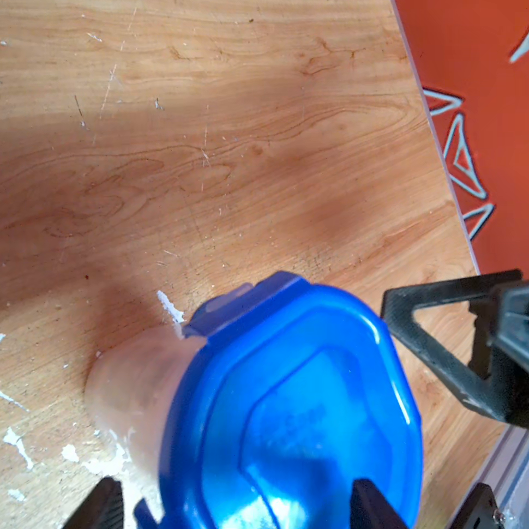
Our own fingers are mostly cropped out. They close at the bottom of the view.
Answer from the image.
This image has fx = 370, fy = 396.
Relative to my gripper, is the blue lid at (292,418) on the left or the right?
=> right
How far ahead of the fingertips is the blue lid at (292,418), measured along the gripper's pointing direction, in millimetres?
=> 8 millimetres
